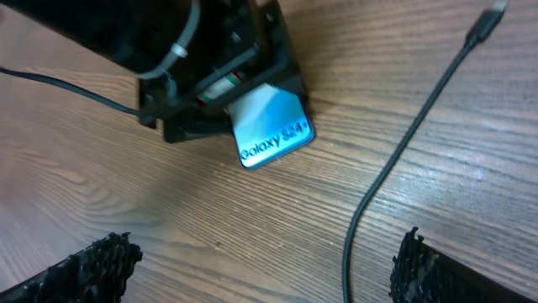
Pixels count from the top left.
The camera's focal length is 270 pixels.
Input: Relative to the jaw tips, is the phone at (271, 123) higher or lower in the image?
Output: Higher
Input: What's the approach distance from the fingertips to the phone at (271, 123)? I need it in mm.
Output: 160 mm
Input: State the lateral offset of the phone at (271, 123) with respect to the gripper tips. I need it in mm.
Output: Right: 4 mm
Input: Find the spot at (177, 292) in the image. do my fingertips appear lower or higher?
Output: Higher
